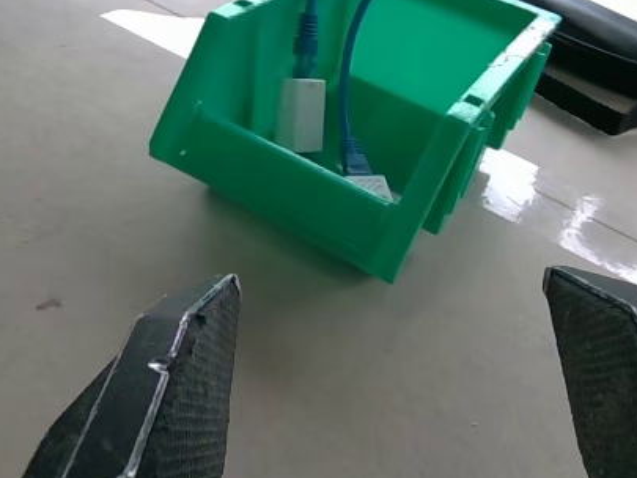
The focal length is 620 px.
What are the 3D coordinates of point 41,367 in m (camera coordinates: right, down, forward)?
(-0.097, 0.045, 0.221)

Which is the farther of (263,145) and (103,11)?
(103,11)

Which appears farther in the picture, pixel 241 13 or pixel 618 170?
pixel 618 170

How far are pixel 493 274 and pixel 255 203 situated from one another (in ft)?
0.370

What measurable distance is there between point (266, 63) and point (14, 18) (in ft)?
0.683

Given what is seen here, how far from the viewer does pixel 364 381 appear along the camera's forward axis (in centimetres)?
23.4

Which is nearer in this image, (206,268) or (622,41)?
(206,268)

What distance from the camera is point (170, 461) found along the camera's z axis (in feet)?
0.225

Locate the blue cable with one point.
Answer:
(353,32)

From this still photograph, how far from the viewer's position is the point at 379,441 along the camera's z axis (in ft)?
0.712

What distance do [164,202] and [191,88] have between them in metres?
0.058

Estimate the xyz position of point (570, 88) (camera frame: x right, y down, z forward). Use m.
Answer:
(0.170, -0.101, 0.411)

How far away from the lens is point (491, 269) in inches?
11.27

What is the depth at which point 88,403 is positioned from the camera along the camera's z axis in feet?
0.223

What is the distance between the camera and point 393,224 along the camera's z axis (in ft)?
0.782

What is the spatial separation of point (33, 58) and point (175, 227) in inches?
6.60

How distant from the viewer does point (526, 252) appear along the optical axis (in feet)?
0.978

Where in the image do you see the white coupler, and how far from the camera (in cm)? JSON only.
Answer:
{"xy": [299, 113], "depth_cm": 30.1}

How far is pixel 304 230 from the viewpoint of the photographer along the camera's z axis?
0.256 metres
